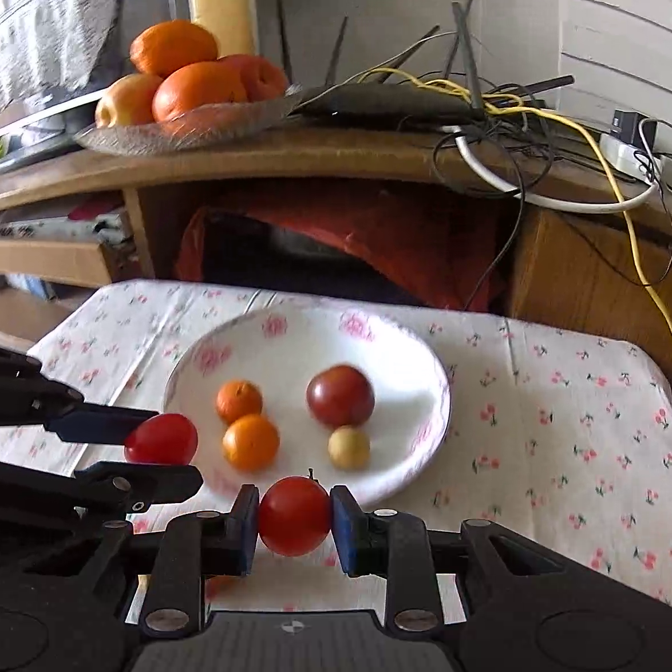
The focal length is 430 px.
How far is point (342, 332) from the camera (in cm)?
31.3
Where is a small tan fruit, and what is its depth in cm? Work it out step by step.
Location: (349, 446)
Edges: (348, 426), (348, 471)
Size in the image = 471 - 426 = 45 px
True size: about 2.5 cm
Depth = focal length * true size / size in the image = 430 * 2.5 / 45 = 23.9 cm
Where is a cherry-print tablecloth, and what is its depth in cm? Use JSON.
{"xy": [580, 425], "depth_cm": 24.9}
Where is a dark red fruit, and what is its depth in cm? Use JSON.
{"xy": [340, 394], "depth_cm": 24.4}
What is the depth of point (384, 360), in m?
0.29
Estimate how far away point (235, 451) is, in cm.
23.4
